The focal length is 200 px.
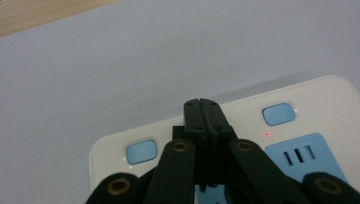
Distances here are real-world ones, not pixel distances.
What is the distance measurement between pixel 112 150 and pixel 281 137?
9.8 centimetres

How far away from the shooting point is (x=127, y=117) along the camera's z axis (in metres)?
0.15

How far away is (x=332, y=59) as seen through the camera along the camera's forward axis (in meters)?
0.16

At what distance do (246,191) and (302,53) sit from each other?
0.491ft

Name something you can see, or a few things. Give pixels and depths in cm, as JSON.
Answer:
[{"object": "white casing", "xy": [335, 97], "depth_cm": 11.3}, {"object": "small red light", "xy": [267, 133], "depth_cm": 11.0}]

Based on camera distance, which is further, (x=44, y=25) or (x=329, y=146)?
(x=44, y=25)

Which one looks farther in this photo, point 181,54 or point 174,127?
point 181,54

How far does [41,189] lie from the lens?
14.0 cm

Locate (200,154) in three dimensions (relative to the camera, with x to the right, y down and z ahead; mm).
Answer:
(8, 21, 78)

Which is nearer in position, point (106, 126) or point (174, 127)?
point (174, 127)

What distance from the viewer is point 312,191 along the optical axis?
0.05m

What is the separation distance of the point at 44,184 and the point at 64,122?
1.82 inches

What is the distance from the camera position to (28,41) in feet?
0.65

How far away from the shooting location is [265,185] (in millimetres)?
52

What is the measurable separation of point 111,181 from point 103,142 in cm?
6.6

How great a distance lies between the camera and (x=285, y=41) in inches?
6.58

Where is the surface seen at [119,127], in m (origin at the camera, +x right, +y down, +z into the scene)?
(-0.047, 0.019, 0.152)

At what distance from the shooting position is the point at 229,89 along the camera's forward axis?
0.509 ft
